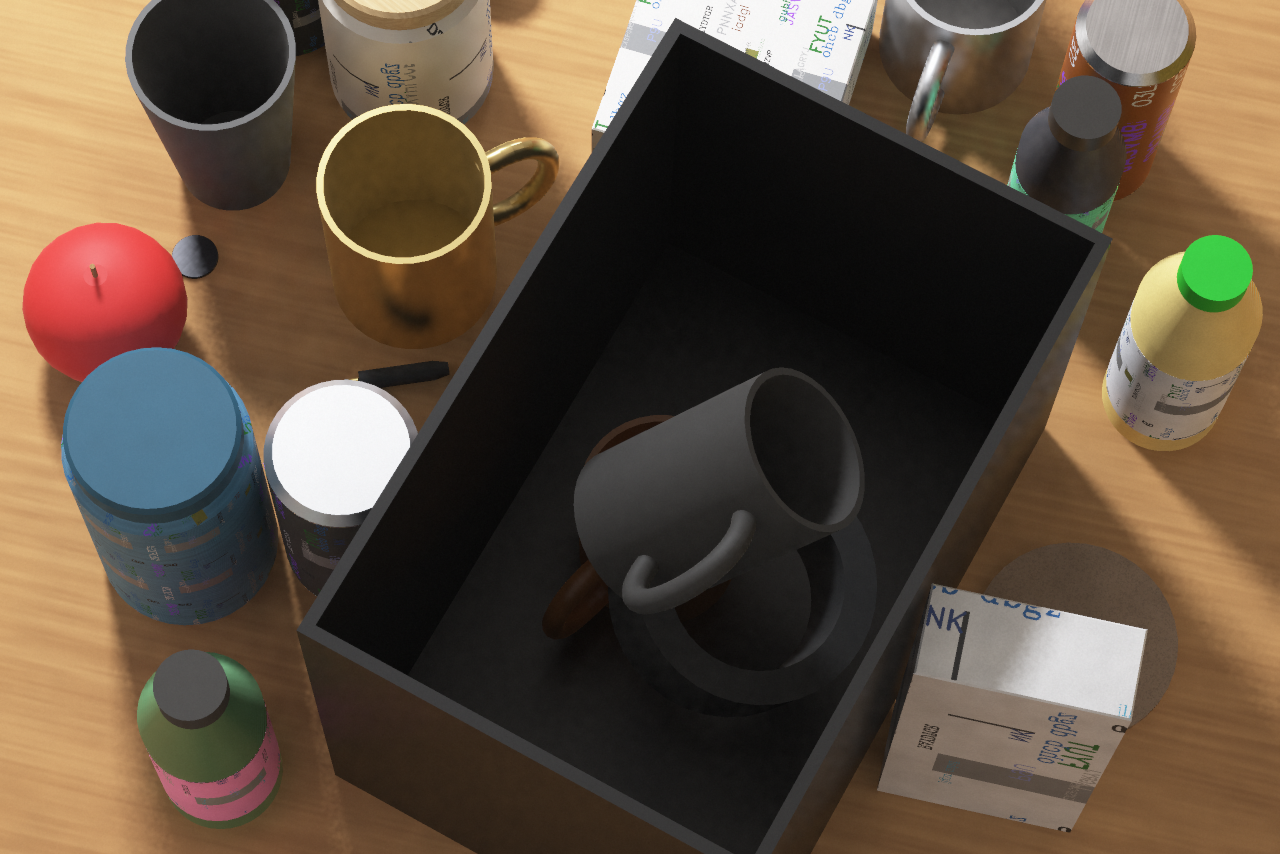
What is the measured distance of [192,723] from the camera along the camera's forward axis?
141.1 cm

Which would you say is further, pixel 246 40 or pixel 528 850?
pixel 246 40

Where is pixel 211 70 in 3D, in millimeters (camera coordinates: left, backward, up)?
(198, -1612, 165)

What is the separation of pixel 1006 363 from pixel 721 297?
0.148 m

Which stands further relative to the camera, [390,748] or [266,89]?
[266,89]

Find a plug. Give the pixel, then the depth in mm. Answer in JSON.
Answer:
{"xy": [404, 374], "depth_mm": 1597}

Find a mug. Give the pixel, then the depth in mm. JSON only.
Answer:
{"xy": [418, 209], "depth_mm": 1630}

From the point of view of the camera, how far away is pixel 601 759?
5.057 feet

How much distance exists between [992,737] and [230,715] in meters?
0.312

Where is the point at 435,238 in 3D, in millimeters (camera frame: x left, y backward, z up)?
(95, -1625, 88)

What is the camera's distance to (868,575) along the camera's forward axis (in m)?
1.458

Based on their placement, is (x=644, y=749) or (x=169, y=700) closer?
(x=169, y=700)

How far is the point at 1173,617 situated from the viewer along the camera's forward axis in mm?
1567

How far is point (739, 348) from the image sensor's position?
5.281 feet

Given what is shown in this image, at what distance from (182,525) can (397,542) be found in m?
0.100

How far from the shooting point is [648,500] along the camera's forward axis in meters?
1.366

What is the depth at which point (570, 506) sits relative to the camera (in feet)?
5.190

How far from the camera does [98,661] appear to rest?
1.557m

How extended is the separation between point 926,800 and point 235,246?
1.350 ft
